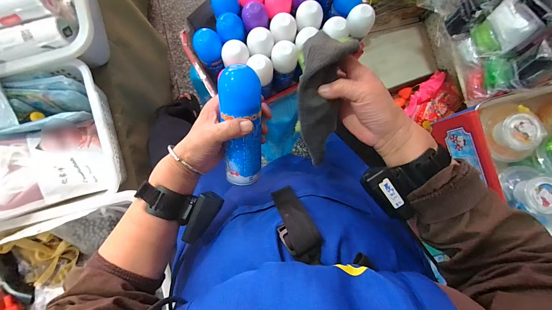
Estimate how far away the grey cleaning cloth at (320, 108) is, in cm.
32.5
